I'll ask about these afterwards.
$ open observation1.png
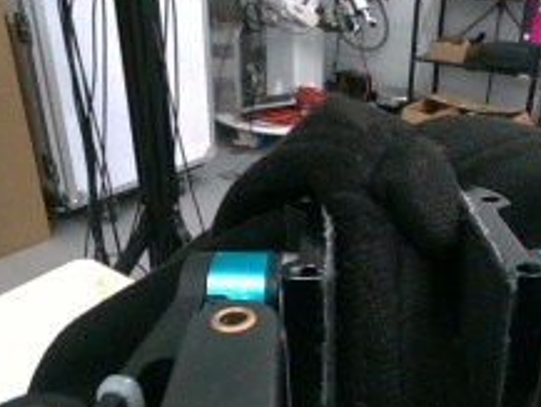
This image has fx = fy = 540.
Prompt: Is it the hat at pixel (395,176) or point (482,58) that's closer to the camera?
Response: The hat at pixel (395,176).

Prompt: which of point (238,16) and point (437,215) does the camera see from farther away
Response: Point (238,16).

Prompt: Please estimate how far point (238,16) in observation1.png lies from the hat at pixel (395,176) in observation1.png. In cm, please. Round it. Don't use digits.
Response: Three hundred twenty-one centimetres.

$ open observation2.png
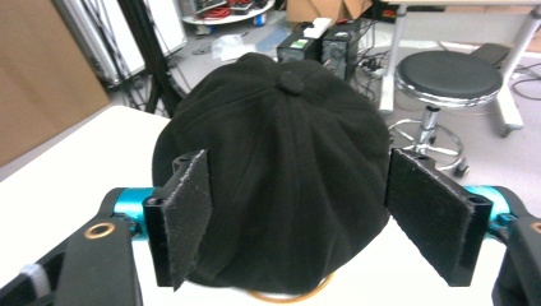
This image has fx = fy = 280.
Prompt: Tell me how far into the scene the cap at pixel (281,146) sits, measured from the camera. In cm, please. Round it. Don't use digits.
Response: Eighteen centimetres.

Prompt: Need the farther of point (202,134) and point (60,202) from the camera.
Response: Point (60,202).

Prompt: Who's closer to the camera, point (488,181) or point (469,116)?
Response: Point (488,181).

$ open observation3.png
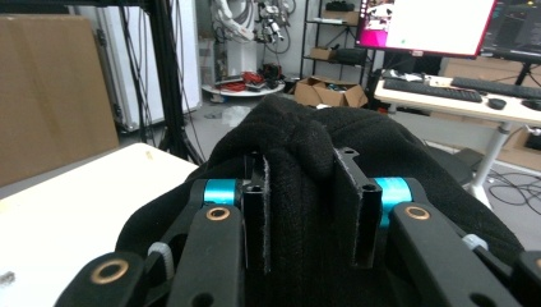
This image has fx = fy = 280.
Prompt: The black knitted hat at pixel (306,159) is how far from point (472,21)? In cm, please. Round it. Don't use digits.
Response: One hundred sixty-six centimetres.

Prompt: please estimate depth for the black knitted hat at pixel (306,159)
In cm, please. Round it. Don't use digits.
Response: Ten centimetres.

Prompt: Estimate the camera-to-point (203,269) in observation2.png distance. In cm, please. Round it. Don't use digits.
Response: Twenty-one centimetres.

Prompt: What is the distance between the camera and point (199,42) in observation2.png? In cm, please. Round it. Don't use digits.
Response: Two hundred fifty-seven centimetres.

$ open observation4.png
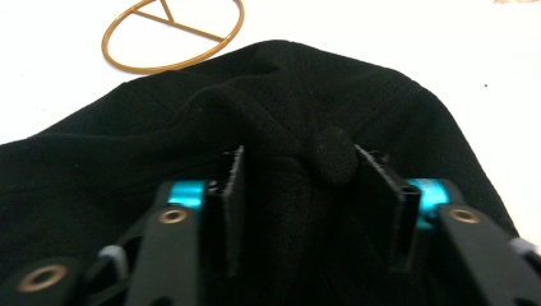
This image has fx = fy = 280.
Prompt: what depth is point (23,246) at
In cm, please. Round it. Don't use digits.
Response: Fourteen centimetres.

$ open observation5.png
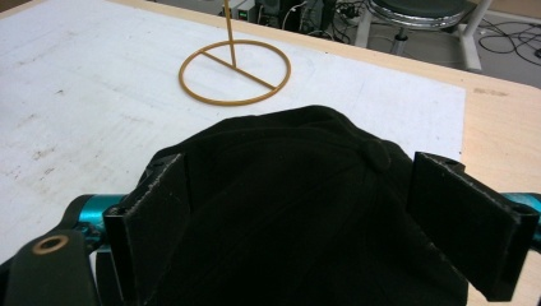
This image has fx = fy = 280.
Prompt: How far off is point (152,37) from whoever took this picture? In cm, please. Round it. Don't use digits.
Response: Forty-seven centimetres.

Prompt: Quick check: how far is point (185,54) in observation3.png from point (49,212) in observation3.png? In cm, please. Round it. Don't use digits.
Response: Two hundred three centimetres.

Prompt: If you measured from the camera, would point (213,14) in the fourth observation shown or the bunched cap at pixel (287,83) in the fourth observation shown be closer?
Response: The bunched cap at pixel (287,83) in the fourth observation shown.

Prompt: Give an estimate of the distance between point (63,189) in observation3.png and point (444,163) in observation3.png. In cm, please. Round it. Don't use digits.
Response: One hundred twenty-two centimetres.

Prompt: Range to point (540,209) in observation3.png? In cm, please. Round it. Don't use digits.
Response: One hundred sixty-two centimetres.

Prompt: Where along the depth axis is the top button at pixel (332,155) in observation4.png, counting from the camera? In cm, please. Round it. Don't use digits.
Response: Ten centimetres.

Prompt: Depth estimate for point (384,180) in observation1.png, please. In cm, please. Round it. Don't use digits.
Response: Ten centimetres.

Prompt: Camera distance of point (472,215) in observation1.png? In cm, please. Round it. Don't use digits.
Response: Nine centimetres.

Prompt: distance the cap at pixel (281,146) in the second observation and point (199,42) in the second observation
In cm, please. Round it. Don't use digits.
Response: Two hundred sixty-eight centimetres.

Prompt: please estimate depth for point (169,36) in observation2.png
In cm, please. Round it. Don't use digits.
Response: Two hundred twenty-one centimetres.

